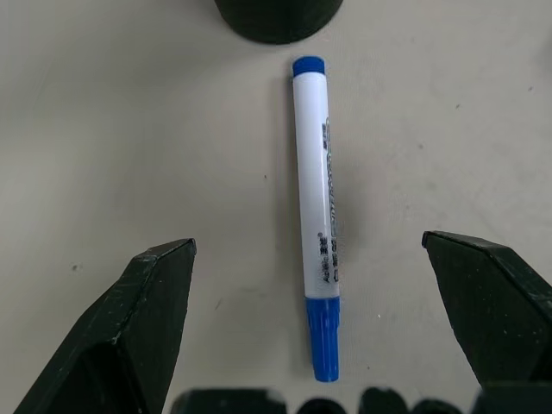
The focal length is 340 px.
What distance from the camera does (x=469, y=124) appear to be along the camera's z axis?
0.141 metres

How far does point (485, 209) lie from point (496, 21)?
80 mm

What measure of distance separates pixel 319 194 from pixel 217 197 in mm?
44

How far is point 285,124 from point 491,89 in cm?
8.7

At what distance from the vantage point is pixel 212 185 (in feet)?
0.483

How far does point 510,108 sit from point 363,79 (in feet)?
0.203

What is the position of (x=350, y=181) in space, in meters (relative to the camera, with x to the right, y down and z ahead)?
(0.031, -0.011, 0.142)

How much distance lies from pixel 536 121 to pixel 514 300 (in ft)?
0.360

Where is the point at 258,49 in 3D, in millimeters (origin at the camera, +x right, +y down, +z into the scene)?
(-8, -70, 149)

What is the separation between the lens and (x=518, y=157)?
0.139 metres

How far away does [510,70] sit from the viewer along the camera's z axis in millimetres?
141

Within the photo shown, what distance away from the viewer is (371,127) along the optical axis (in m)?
0.143

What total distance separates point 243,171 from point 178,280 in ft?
0.227

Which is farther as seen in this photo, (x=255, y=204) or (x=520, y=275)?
(x=255, y=204)

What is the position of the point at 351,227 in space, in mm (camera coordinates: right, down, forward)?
(31, 8, 142)

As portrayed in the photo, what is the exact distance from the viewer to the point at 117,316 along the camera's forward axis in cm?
6.2

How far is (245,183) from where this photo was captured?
146 millimetres

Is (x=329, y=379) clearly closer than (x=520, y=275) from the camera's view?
No

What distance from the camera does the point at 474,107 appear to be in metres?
0.141

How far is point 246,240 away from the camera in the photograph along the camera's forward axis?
145mm

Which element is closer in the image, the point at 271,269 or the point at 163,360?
the point at 163,360
